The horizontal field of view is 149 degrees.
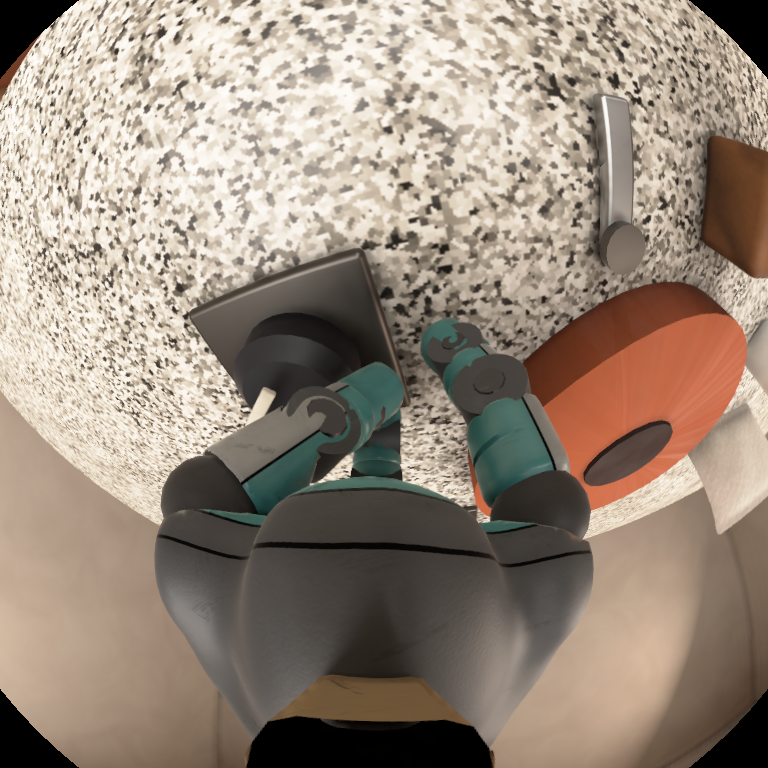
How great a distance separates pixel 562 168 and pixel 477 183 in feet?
0.13

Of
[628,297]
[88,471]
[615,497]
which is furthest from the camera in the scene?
[88,471]

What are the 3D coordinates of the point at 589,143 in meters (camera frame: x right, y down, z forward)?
(0.087, -0.102, 0.073)

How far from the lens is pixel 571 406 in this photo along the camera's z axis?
0.445 ft

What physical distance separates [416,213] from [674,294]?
15.1 centimetres

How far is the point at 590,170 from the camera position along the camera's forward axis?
8.2 centimetres

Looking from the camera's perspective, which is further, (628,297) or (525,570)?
(628,297)

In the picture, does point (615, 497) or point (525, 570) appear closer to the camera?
point (525, 570)

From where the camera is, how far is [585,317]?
0.435ft

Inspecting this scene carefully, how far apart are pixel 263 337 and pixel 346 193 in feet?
0.23

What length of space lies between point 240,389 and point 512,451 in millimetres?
122

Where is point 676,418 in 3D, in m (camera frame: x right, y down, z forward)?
(0.229, 0.027, 0.149)

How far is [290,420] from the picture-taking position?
74mm

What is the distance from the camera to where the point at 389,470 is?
125 millimetres

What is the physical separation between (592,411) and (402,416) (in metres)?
0.12

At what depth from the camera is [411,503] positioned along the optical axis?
0.03 meters

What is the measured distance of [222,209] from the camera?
100 mm

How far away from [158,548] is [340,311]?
0.11 meters

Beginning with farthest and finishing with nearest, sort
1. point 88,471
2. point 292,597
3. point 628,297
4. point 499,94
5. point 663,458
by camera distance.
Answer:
point 88,471 > point 663,458 > point 628,297 > point 499,94 > point 292,597

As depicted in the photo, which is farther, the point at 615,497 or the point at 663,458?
the point at 615,497

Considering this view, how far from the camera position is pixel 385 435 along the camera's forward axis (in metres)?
0.13

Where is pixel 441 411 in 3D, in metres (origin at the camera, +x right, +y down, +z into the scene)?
(0.038, 0.018, 0.191)

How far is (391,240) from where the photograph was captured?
0.375ft
